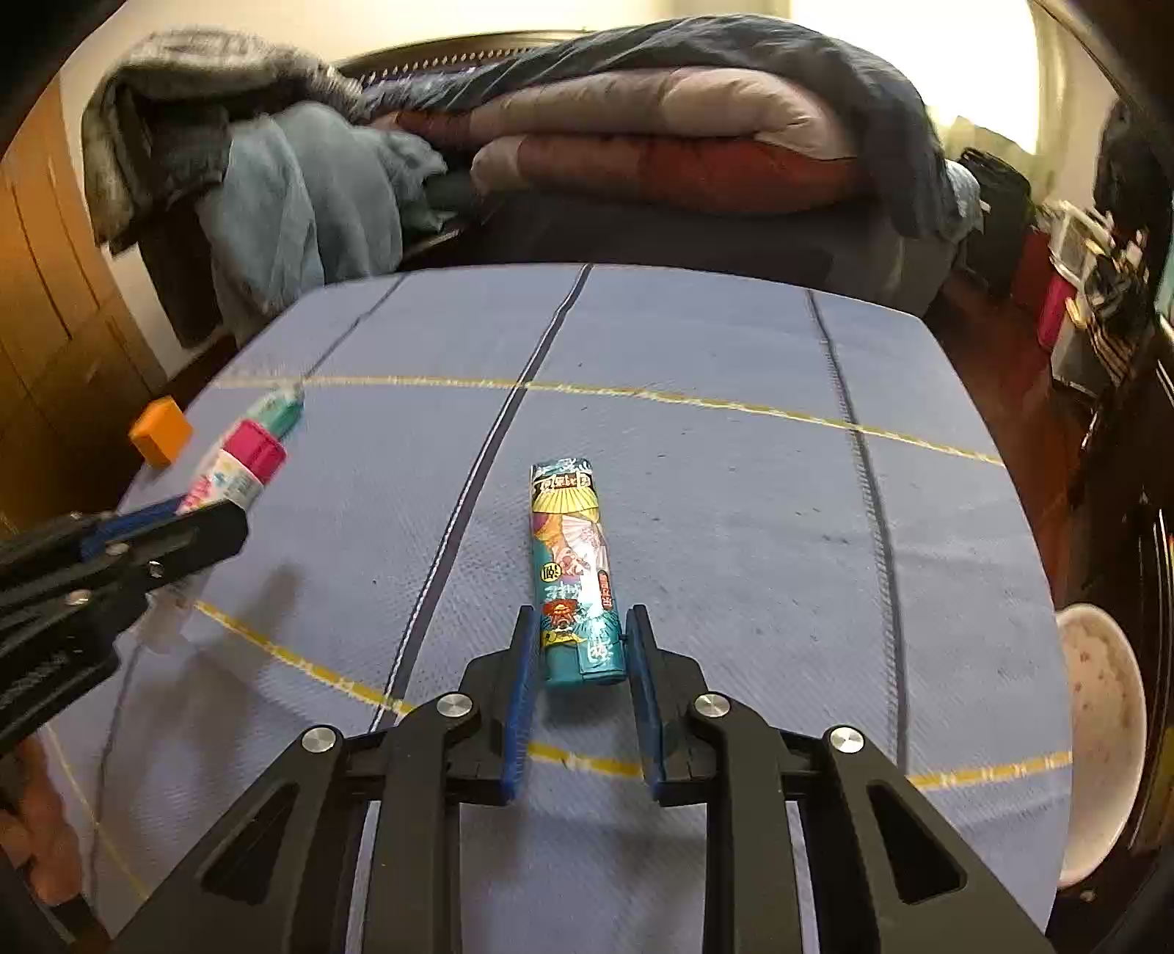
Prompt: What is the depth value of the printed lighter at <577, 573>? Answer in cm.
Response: 12.7 cm or so.

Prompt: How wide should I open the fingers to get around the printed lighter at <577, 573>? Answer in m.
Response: I'd put it at 0.022 m.

